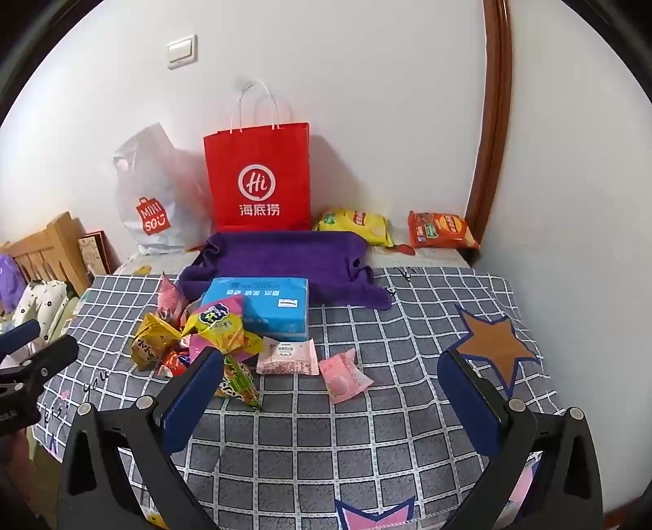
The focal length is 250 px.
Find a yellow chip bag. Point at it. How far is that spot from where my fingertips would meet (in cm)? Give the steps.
Where the fingertips would meet: at (333, 347), depth ≈ 12.9 cm
Yellow chip bag: at (370, 227), depth ≈ 59.1 cm
Ahead = object depth − fingertip depth = 59.1 − 12.9 = 46.2 cm
Right of the fingertips ≈ 9.2 cm
Down from the fingertips ≈ -15.8 cm
Distance = √(ahead² + right² + down²) = √(46.2² + 9.2² + (-15.8)²) = 49.7 cm
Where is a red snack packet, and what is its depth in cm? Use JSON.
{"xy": [444, 230], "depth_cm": 59.7}
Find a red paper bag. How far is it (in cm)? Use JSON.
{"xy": [259, 172], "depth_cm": 48.2}
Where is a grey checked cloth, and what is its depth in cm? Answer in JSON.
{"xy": [275, 468], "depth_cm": 20.1}
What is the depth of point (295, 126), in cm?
49.4
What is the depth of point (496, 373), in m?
0.28
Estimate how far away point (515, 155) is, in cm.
43.8
